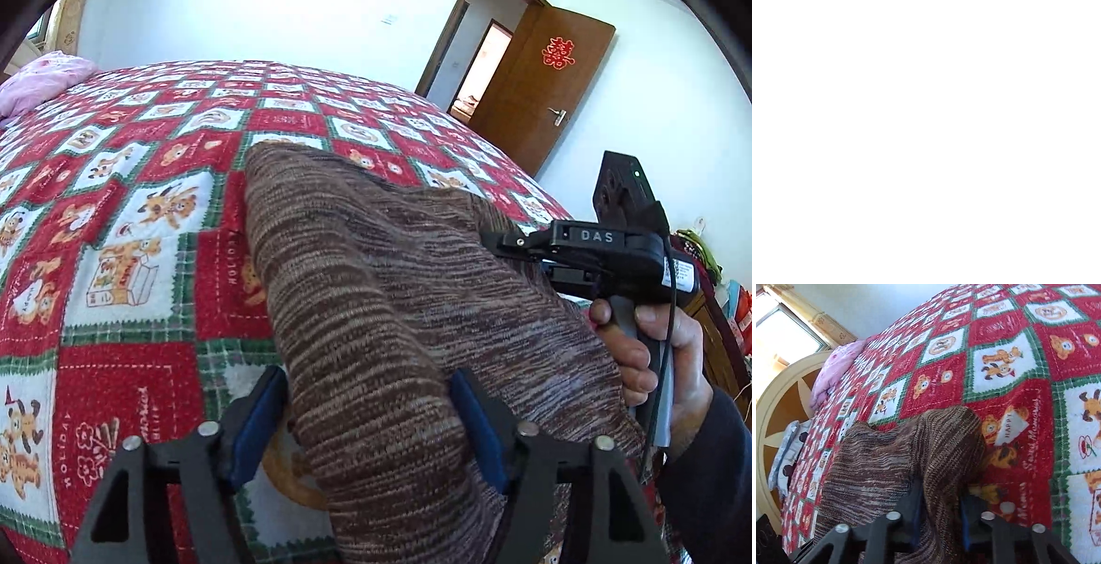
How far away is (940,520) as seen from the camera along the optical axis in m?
0.089

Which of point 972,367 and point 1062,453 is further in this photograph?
point 972,367

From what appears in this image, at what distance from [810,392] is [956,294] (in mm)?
1287

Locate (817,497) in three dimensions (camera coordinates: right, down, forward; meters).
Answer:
(-0.285, 0.178, 0.332)

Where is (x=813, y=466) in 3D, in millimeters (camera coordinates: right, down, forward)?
(-378, 129, 449)

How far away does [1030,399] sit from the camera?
0.396 feet

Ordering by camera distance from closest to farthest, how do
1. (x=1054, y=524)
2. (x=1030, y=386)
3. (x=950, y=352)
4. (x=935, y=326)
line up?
1. (x=1054, y=524)
2. (x=1030, y=386)
3. (x=950, y=352)
4. (x=935, y=326)

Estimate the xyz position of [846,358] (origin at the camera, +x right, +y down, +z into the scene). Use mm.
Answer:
(-568, -462, 1015)

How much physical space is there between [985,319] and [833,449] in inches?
18.16

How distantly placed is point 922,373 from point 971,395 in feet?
0.382

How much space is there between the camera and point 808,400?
1.144 m

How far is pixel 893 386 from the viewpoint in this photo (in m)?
0.303

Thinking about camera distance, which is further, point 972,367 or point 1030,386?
point 972,367

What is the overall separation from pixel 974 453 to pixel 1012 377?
3.58 inches

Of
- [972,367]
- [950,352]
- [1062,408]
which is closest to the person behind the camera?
[1062,408]

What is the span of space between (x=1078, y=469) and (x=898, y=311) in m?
1.981

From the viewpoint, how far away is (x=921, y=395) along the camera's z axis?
22.8 cm

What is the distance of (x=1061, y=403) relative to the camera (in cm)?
10.0

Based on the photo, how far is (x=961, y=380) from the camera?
0.191 meters

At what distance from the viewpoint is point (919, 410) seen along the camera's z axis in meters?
0.212

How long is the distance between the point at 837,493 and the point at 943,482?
0.143 metres

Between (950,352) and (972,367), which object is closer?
(972,367)

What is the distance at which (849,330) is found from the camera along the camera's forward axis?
5.274 ft
